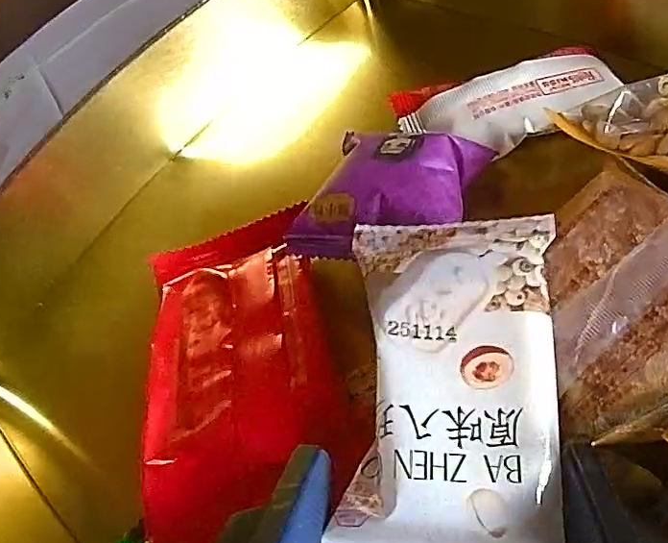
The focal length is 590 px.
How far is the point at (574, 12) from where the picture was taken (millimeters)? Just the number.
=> 217
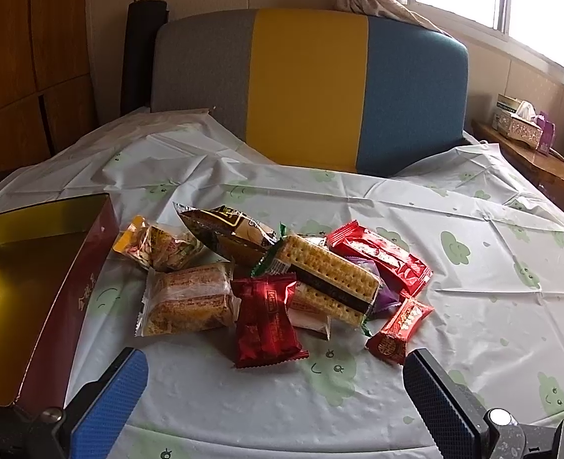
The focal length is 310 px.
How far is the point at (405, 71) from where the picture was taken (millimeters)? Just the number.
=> 859
